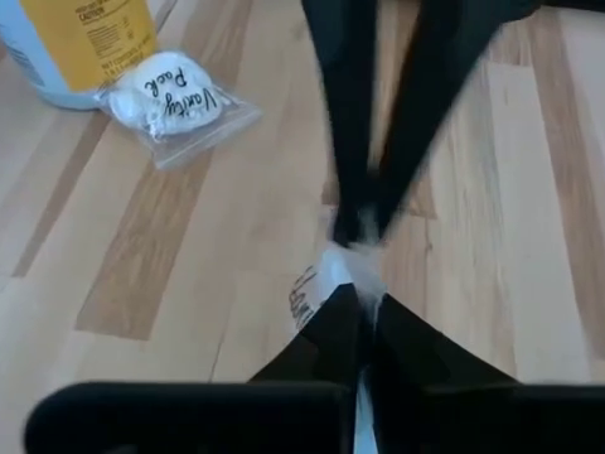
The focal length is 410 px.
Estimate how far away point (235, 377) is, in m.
0.234
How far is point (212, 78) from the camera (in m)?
0.357
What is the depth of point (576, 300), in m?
0.265
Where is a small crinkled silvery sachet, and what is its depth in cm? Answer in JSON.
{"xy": [165, 101], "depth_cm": 29.8}
